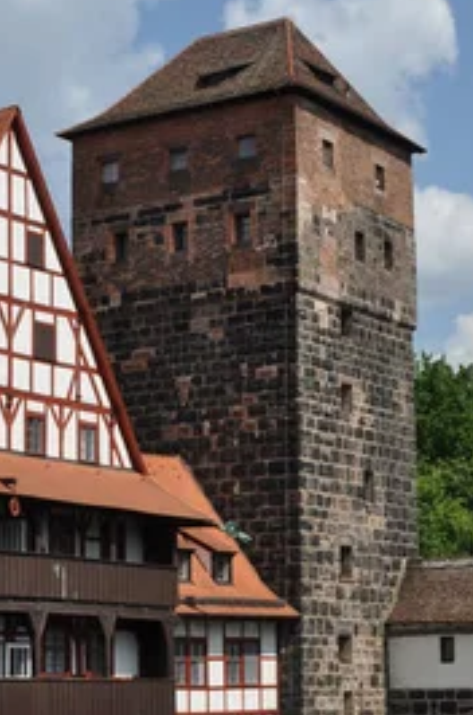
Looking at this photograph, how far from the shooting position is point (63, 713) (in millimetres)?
37431

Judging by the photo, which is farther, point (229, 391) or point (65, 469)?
point (229, 391)

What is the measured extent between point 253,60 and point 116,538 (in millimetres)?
15391

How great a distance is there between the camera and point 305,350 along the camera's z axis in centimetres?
4702

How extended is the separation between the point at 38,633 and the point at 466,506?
105 ft

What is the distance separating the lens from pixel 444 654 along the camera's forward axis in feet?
158

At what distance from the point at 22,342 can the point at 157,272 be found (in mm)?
10980

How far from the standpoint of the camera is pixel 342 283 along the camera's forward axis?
48744 millimetres

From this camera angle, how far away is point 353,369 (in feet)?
161

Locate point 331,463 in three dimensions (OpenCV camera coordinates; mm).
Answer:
(2421, 2702, 47748)

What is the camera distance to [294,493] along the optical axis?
46.4 metres

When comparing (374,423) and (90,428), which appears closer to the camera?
(90,428)

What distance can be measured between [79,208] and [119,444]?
1152 cm

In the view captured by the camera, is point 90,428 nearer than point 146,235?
Yes

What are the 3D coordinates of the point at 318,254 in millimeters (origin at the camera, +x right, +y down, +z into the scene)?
(2078, -2631, 47874)

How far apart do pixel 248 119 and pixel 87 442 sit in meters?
11.6

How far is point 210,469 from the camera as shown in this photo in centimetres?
4765

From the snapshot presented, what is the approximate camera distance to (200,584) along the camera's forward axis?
4380cm

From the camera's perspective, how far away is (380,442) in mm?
50034

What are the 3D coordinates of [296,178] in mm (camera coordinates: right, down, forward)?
(1512, -4493, 47316)

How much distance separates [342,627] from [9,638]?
12706 millimetres
